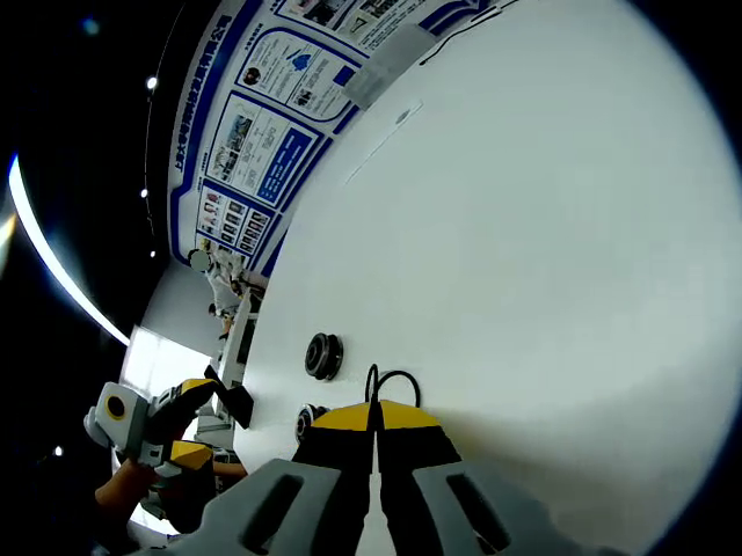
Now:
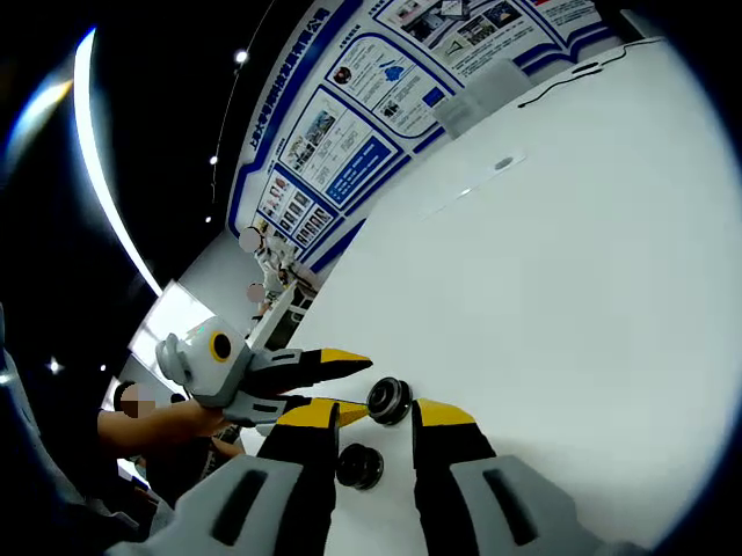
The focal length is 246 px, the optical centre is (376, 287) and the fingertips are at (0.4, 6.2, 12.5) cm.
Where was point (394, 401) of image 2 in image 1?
[324, 353]
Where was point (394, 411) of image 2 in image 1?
[327, 363]
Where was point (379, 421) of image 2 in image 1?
[318, 377]
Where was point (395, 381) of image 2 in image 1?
[323, 335]
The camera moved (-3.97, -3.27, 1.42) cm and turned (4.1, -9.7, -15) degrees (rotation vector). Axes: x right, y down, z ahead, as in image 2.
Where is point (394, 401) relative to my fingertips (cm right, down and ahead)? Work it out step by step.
In image 1: (324, 353)
Lens distortion: too large to triangulate
Depth ≈ 18.5 cm
Right of the camera ≈ 1.5 cm
Down from the camera ≈ 9.3 cm
From the fingertips = (right, down, depth) − fingertips = (1.5, 9.3, 18.5) − (0.4, 6.2, 12.5) = (1.1, 3.1, 6.0) cm
Between the fingers? no
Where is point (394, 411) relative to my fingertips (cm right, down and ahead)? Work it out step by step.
In image 1: (327, 363)
Lens distortion: too large to triangulate
Depth ≈ 18.3 cm
Right of the camera ≈ 1.5 cm
Down from the camera ≈ 10.2 cm
From the fingertips = (right, down, depth) − fingertips = (1.5, 10.2, 18.3) − (0.4, 6.2, 12.5) = (1.1, 4.0, 5.8) cm
Between the fingers? no
